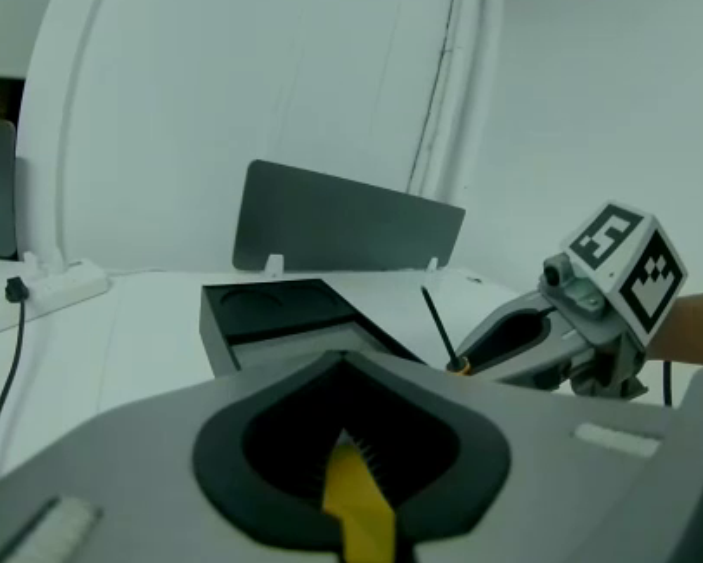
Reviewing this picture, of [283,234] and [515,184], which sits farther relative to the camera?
[515,184]

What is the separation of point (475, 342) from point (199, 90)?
633 mm

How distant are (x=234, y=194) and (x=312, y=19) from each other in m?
0.485

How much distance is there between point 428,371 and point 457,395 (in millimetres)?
24

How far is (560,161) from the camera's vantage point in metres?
0.754

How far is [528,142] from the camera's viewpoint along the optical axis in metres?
0.809

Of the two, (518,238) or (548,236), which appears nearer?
(548,236)

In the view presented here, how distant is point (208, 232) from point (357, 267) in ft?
1.319

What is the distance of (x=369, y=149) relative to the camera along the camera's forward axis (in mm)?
710

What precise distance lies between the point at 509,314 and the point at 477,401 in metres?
0.193

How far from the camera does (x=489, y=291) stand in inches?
35.00

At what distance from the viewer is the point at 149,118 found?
1.210ft

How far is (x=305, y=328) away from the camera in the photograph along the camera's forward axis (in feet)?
1.118

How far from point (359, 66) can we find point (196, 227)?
60.7 cm

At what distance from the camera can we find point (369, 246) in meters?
0.724

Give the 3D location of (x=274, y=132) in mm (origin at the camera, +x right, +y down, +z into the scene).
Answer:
(-183, -346, 532)

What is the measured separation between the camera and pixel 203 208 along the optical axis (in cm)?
52.3

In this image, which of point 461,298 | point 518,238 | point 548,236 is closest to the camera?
point 461,298

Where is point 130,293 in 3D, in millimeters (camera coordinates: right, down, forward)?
(-371, 38, 368)

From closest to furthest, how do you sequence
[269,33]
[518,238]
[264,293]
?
1. [264,293]
2. [269,33]
3. [518,238]

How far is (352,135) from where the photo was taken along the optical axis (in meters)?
0.656

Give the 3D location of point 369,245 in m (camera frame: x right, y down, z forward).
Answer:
(0.051, -0.100, 0.722)
